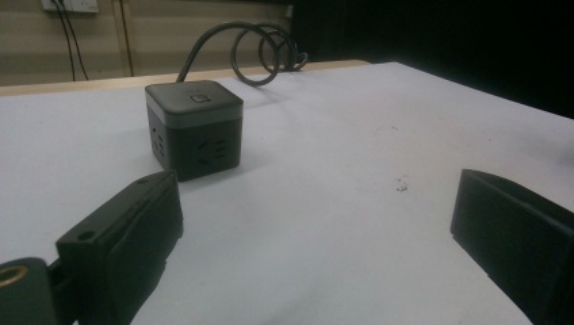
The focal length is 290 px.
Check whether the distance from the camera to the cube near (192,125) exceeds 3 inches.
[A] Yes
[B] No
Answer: A
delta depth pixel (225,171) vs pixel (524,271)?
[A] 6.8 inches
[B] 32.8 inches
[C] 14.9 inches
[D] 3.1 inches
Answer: A
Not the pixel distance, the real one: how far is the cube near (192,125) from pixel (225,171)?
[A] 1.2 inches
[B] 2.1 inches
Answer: B
